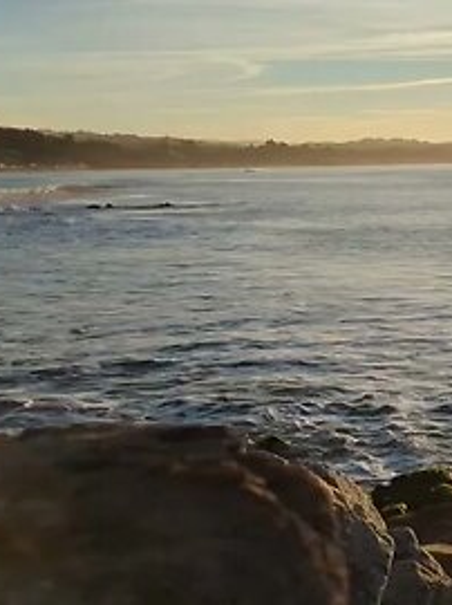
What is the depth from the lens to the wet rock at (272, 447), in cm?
1028.9
